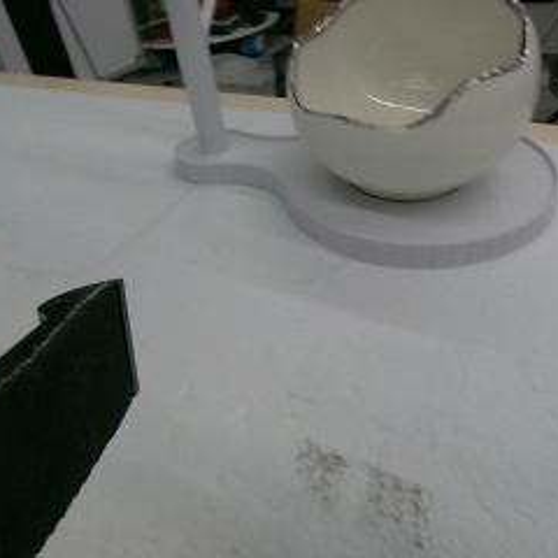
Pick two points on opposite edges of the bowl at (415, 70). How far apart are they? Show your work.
Real size ≈ 12.4 cm
Edges: (289, 99), (535, 99)
Size in pixels = 535 - 289 = 246 px
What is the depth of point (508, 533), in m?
0.16
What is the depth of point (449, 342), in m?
0.22
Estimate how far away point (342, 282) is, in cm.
26.0
